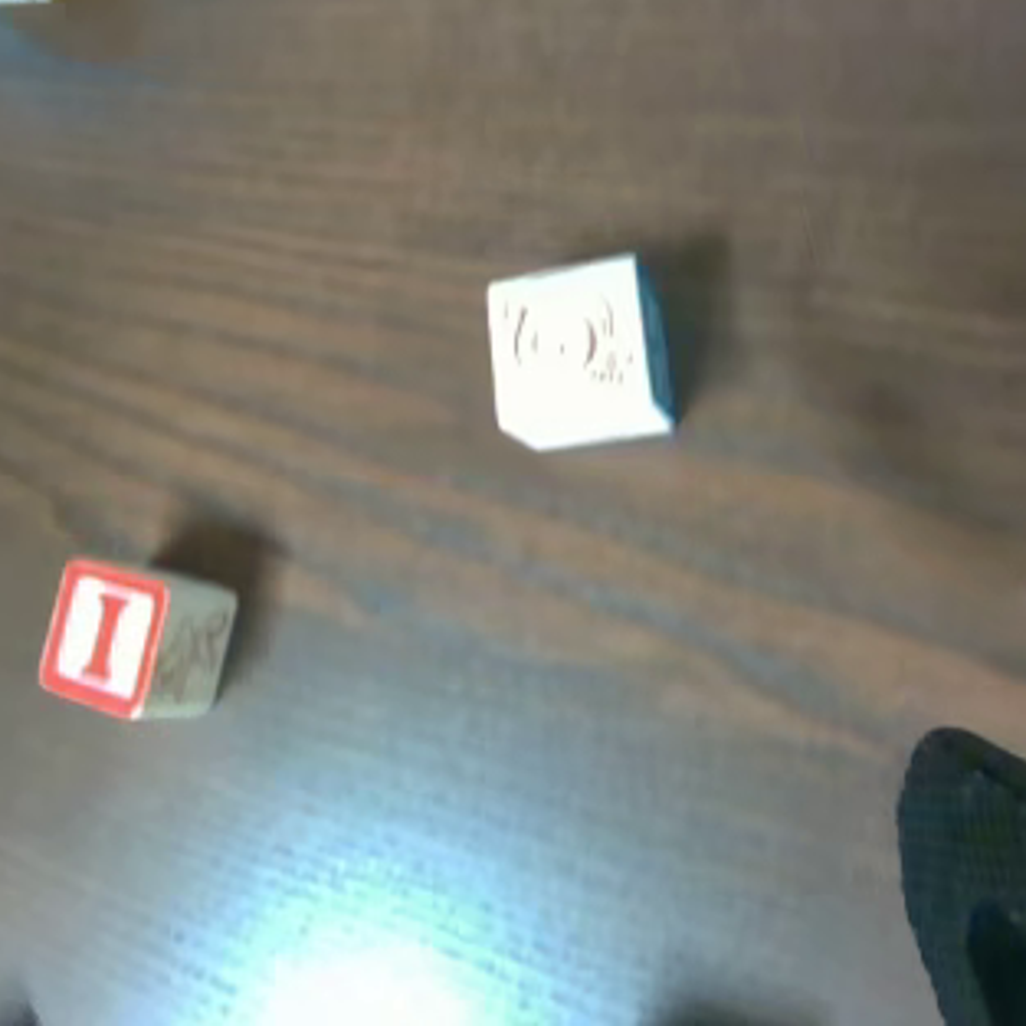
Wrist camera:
So how far away from us is the cube at pixel <142, 621> in this picture?
a. 236 mm
b. 389 mm
=> a
Could you tell me whether the cube at pixel <142, 621> would fit into a gap 59 mm wide?
a. No
b. Yes
=> b
